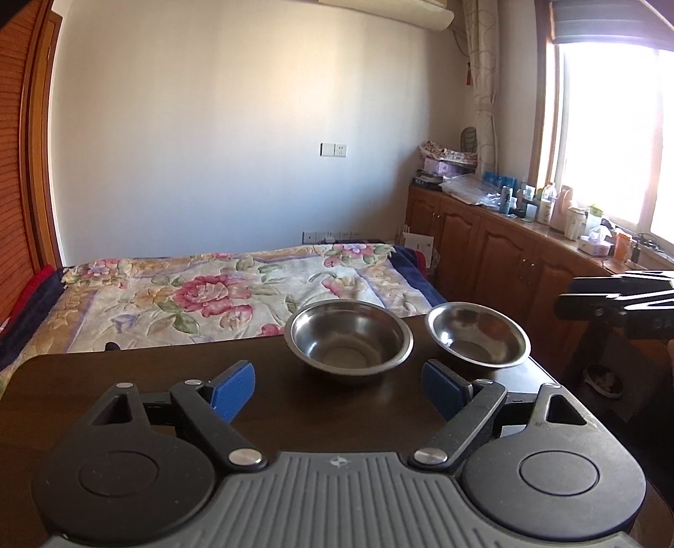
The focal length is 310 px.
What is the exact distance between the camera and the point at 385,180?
206.7 centimetres

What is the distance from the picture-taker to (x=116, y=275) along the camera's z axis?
3.215 ft

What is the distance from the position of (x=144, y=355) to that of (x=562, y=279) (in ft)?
4.51

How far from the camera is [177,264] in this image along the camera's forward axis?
115.1 cm

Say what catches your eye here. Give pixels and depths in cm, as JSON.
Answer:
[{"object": "floral cover", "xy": [211, 295], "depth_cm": 95.7}, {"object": "dark table", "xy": [127, 375], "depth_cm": 27.7}, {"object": "deeper bowl", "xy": [349, 337], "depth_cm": 36.5}, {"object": "shallower bowl", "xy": [477, 334], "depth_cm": 38.1}]

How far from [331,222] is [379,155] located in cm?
56.9

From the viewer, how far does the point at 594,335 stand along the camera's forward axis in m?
0.95

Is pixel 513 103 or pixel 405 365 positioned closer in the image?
pixel 405 365

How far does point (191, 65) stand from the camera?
133.8 cm

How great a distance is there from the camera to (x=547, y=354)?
1.14 m

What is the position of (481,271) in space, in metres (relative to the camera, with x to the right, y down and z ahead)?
(0.750, -0.109, 1.544)

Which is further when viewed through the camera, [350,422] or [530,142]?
[530,142]

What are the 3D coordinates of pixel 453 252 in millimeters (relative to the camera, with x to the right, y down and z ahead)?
(668, -233, 1760)

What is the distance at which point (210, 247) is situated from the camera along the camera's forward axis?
190.6cm

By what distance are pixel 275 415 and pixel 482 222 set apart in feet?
5.09

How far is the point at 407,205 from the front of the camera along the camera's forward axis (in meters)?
2.19

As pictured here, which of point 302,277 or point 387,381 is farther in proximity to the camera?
point 302,277

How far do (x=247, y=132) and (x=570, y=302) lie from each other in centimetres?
191.0
